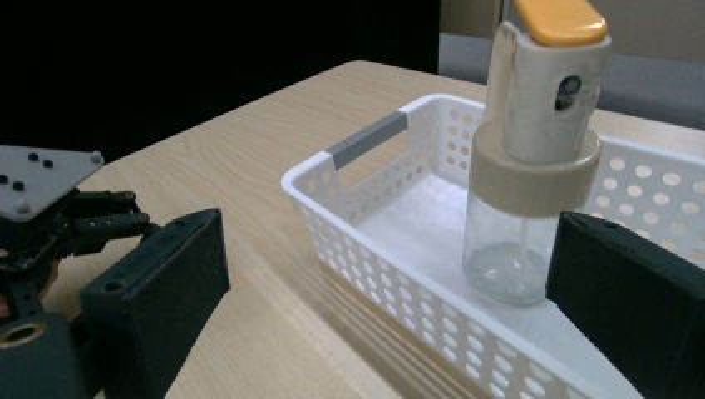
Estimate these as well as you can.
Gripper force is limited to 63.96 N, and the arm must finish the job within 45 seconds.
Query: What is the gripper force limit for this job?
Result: 63.96 N
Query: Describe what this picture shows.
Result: A close-up view past dark gripper fingers shows a clear dispenser bottle with an orange top at a white perforated basket on a light wood table.
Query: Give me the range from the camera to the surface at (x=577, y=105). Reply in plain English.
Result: I'd estimate 14.8 centimeters.
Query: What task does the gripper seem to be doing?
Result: Placing a bottle in a basket or picking it up
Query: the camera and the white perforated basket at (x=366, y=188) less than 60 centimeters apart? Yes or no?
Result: yes
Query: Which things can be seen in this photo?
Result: A white basket, a clear bottle with a beige and orange top, a wooden table and black gripper parts are in view.
